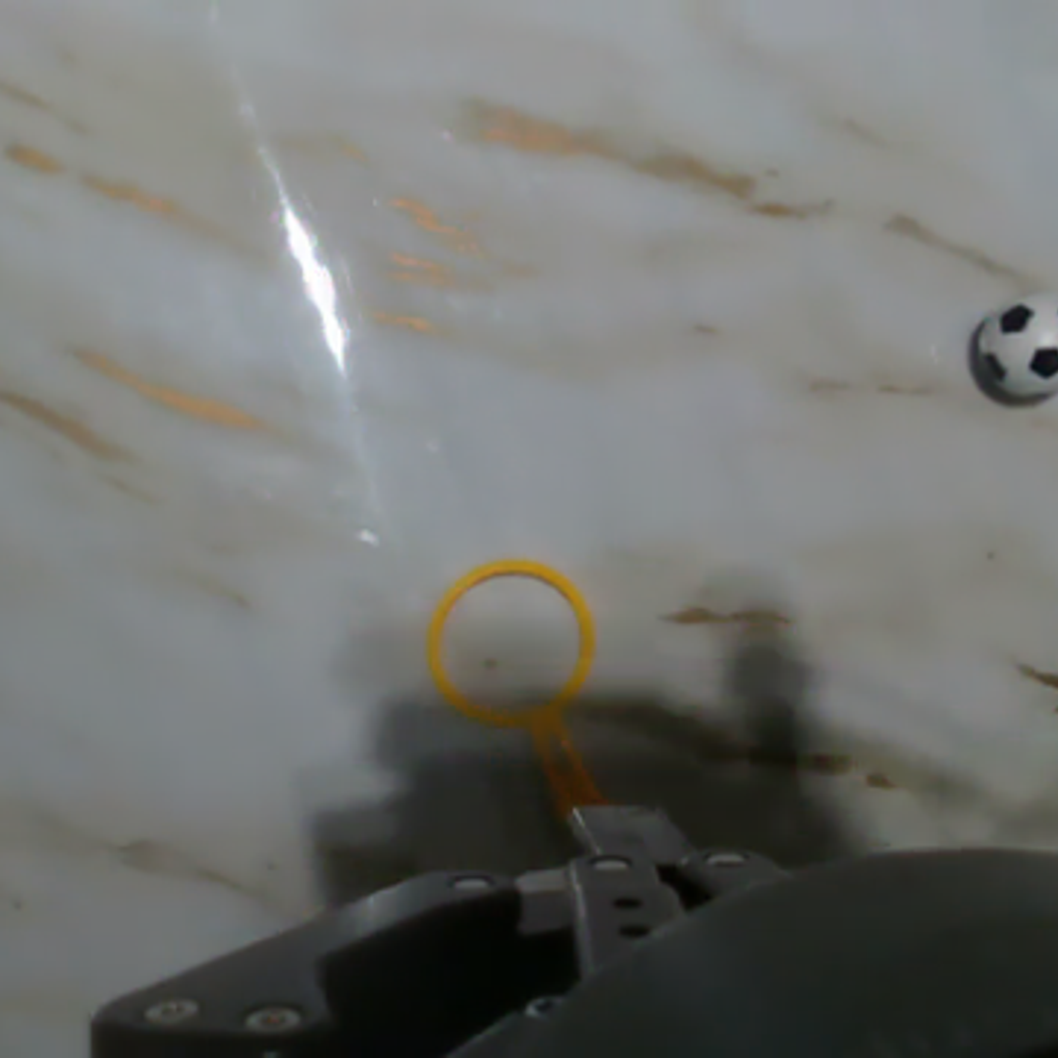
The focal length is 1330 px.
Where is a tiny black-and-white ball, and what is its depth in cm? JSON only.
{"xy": [1035, 339], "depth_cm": 43.9}
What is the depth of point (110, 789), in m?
0.466
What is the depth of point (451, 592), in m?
0.464
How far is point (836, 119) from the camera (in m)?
0.466
